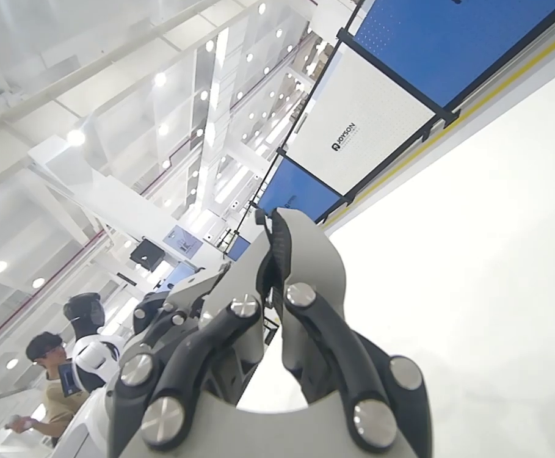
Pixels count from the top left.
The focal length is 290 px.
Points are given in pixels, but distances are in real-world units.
distance the spot at 284,381 to the spot at 341,144: 2.7 m.
sensor-to-spot at 472,12 distance: 1.7 m.
dist the spot at 472,12 to the spot at 493,183: 2.1 m.
the spot at 270,91 range from camera: 8.4 m.
d(the spot at 19,107, the spot at 270,91): 6.0 m.
camera range to the spot at 284,381: 0.4 m.
farther item, the spot at 493,183 vs the spot at 0,312: The spot at 0,312.
